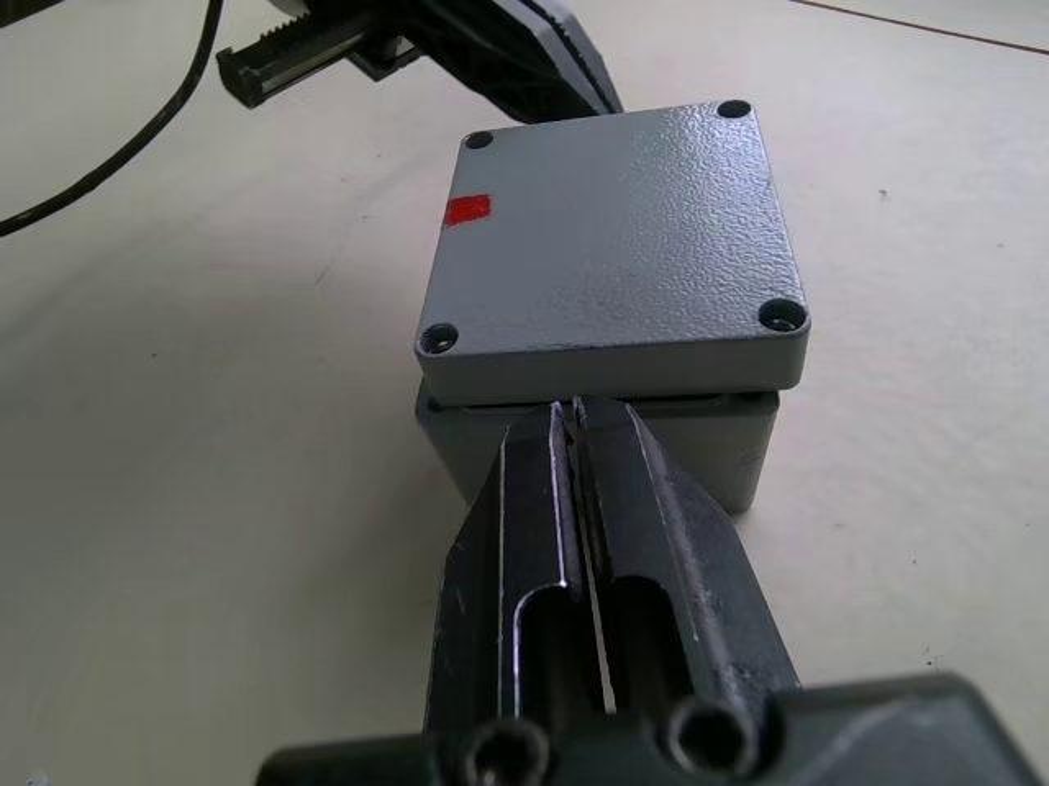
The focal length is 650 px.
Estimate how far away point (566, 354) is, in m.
0.109
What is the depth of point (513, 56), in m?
0.166
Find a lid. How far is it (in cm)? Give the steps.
Pixel: (615, 246)
Endpoints: (435, 262), (788, 244)
Span in pixels = sqrt((788 - 435)^2 + (262 - 244)^2) = 353 px
Actual span ≈ 6.6 cm
Depth = focal length * actual span / span in pixels = 650 * 6.6 / 353 = 12.2 cm
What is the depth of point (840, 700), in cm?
5.0
